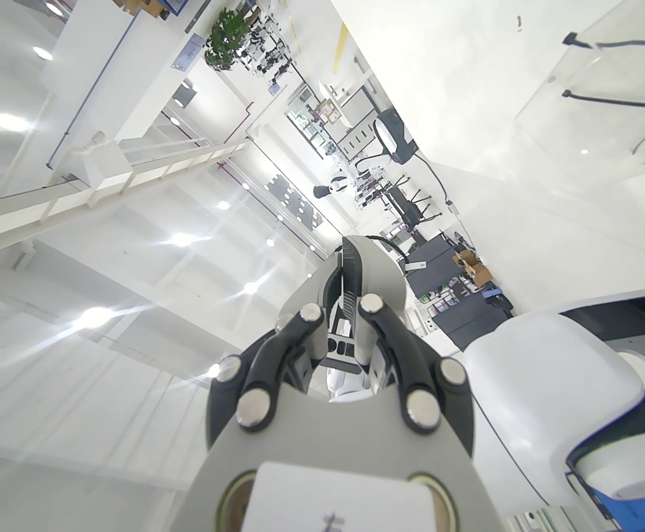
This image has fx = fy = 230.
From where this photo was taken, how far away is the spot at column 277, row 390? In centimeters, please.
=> 6.2
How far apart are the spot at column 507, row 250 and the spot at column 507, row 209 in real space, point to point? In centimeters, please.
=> 97.7
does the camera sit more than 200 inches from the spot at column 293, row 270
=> yes
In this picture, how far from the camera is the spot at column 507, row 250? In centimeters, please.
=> 279.4
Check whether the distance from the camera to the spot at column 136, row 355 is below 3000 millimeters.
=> no
